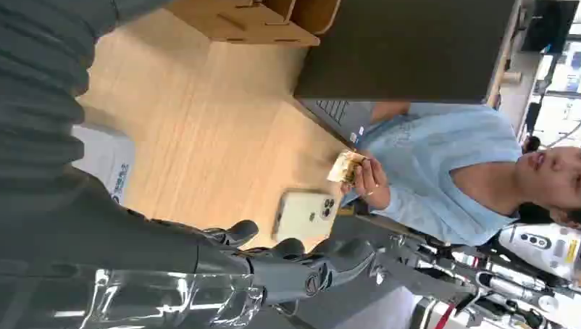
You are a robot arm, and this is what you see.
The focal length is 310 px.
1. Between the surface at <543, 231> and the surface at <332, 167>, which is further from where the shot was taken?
The surface at <543, 231>.
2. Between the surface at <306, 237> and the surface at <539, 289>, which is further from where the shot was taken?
The surface at <539, 289>.
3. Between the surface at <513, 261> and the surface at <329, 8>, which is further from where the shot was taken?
The surface at <513, 261>.
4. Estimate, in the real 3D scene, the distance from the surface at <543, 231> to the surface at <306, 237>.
141.4 cm.
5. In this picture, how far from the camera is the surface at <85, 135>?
23.8 cm.
